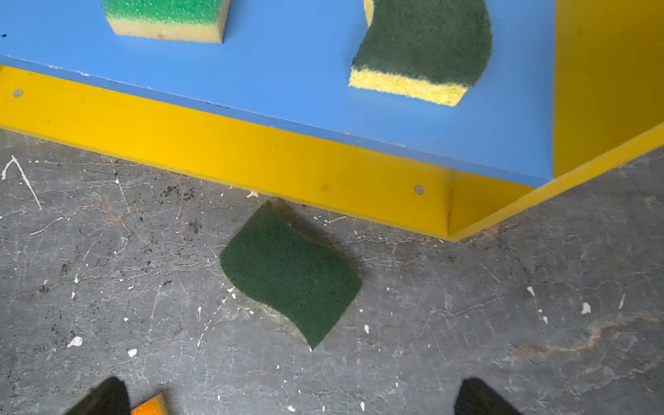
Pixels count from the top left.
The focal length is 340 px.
1. Could you check which is nearer to the camera, the spot at pixel (620, 52) or the spot at pixel (65, 352)?
The spot at pixel (620, 52)
2. How far off is the spot at pixel (383, 324) from the spot at pixel (65, 352), in inches?
11.0 in
3. Work out how far the spot at pixel (620, 52) is from the spot at pixel (281, 310). Use inches.
10.0 in
4. Give me the range from the camera to the spot at pixel (554, 98). Use inches.
8.3 in
5. The spot at pixel (383, 324) and the spot at pixel (492, 116): which of them is farther from the lens?
The spot at pixel (383, 324)
